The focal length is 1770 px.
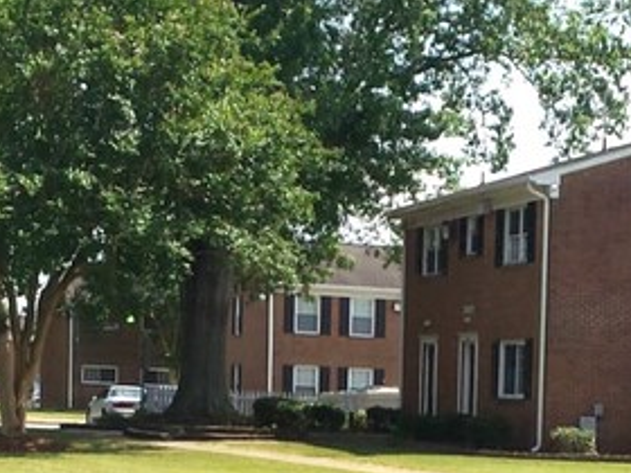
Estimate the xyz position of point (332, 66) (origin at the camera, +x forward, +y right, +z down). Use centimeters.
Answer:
(3902, 37, -374)

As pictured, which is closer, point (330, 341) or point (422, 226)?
point (422, 226)

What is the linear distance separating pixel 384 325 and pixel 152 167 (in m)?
41.3

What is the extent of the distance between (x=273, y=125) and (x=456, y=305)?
13266 millimetres

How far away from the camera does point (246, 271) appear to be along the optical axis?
36009mm

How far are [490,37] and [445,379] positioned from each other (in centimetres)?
978

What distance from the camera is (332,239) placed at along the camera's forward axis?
4193 cm

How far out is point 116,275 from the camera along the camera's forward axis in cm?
3396

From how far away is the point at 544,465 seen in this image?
35.3 meters

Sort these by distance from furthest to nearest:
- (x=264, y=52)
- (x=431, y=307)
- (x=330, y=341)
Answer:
1. (x=330, y=341)
2. (x=431, y=307)
3. (x=264, y=52)

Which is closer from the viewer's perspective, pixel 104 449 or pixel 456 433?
pixel 104 449

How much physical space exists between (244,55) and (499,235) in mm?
8743

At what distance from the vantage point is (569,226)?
129 ft

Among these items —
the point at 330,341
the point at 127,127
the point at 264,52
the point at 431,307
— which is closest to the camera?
the point at 127,127

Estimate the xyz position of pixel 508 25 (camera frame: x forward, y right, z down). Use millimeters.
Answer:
(40145, 4381, -4793)

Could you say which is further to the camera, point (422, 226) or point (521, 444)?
point (422, 226)

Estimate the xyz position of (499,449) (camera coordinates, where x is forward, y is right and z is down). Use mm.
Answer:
(40079, 4167, 4833)

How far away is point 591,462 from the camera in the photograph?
36628 mm

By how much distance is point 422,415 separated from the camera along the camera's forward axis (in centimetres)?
4412

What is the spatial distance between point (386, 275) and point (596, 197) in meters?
33.2

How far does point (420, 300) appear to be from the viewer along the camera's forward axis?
47.5m

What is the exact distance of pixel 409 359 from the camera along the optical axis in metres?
48.1

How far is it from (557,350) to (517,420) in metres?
2.18
